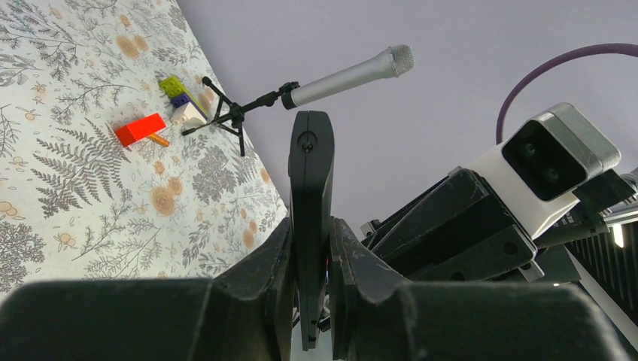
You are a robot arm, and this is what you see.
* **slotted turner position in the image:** No slotted turner in this image.
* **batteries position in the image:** Not in the image.
